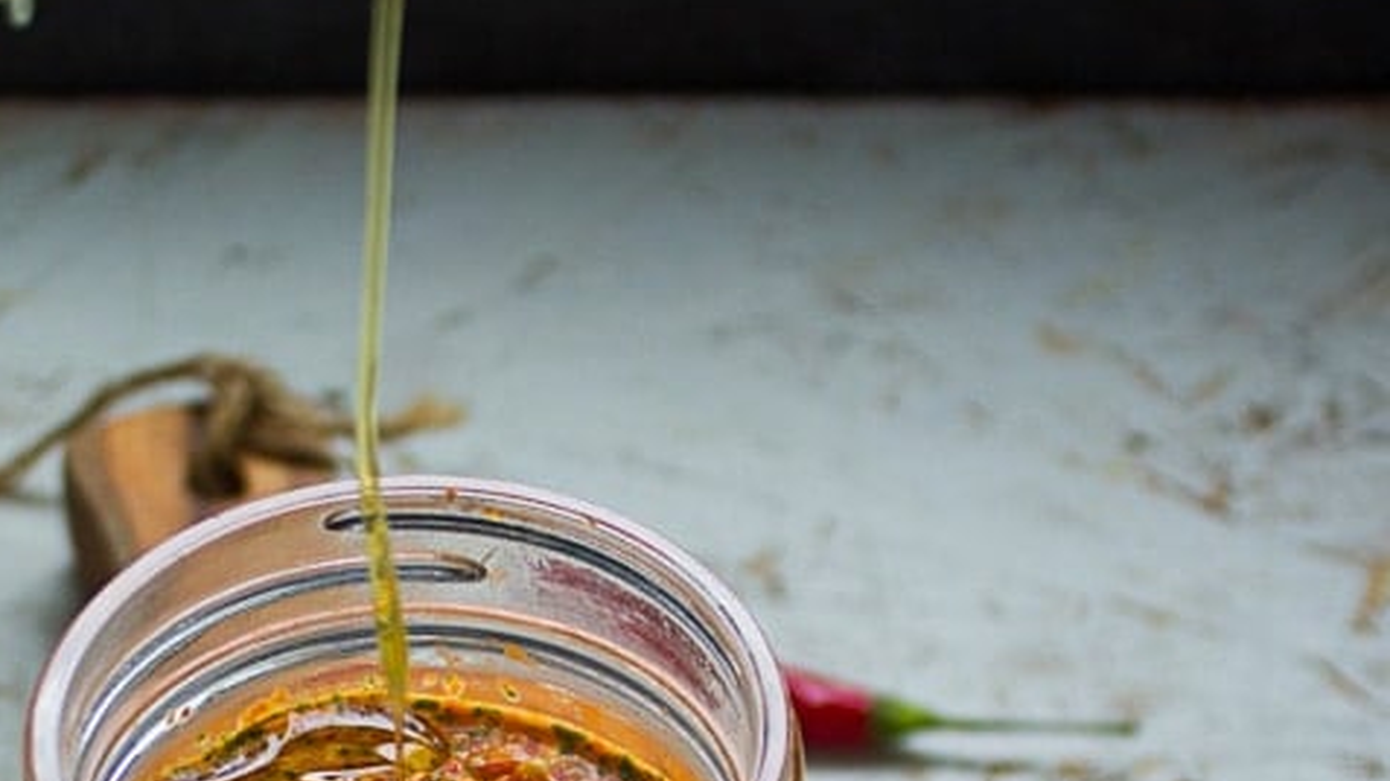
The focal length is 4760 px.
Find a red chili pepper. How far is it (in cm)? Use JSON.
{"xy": [893, 718], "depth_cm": 63.9}
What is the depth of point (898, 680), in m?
0.657
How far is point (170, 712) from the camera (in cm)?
49.1
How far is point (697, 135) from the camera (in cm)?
78.4
